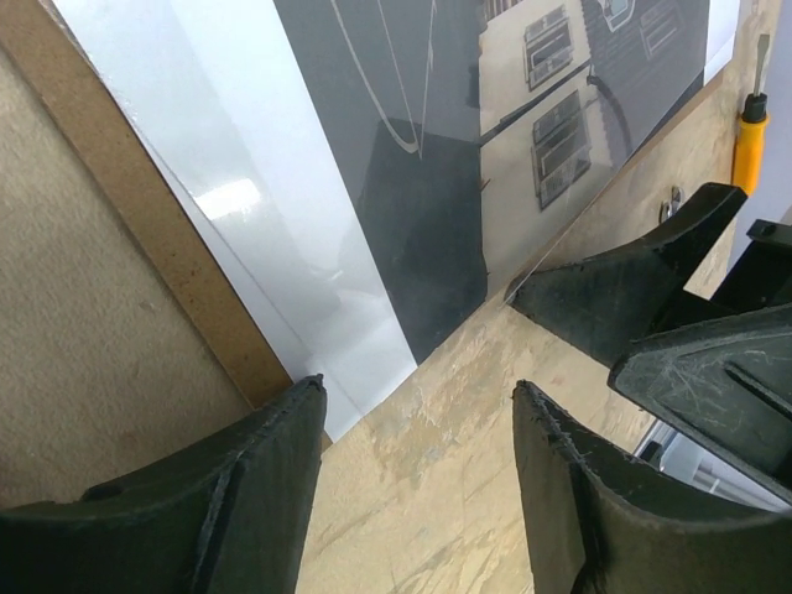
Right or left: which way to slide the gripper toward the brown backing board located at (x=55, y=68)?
Left.

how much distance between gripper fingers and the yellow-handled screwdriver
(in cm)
Approx. 33.2 centimeters.

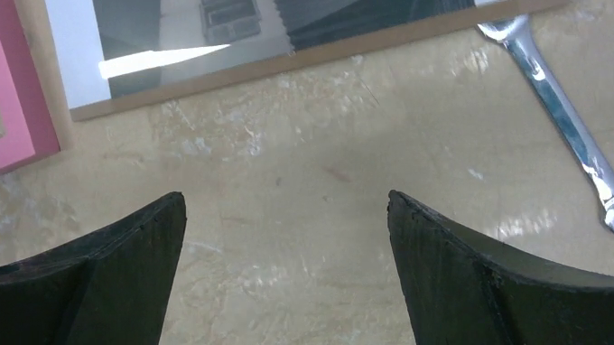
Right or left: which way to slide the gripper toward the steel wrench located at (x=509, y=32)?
Right.

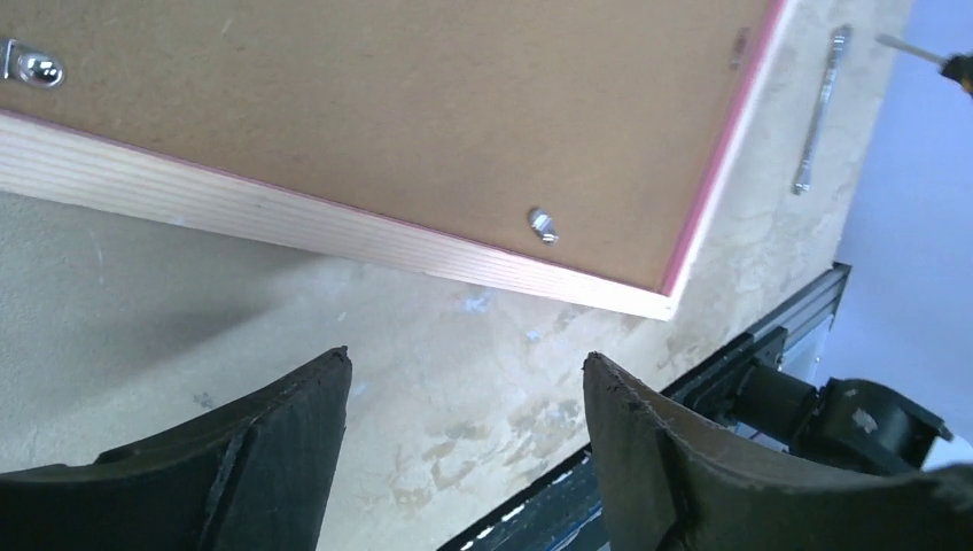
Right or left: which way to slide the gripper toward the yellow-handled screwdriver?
Right.

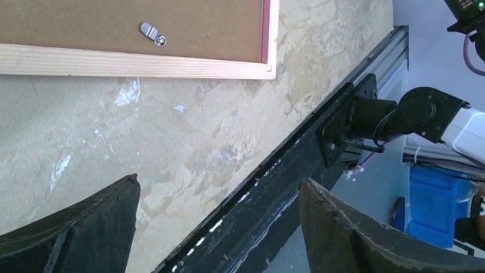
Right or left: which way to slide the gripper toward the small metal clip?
Left.

